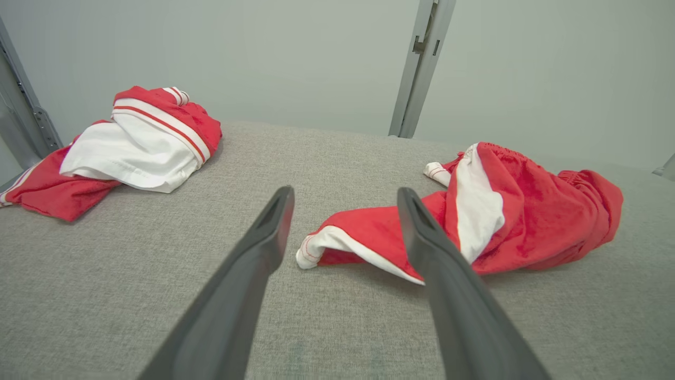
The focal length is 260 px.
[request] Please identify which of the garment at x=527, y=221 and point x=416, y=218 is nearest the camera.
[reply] Point x=416, y=218
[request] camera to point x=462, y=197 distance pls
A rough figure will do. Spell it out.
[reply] Twenty-two centimetres
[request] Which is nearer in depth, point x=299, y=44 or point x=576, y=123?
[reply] Point x=299, y=44
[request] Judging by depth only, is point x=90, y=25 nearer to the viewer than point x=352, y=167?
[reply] No
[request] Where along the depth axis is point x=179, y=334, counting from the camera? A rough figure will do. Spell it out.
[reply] Five centimetres
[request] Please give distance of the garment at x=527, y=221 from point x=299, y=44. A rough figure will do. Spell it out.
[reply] Fifty-eight centimetres
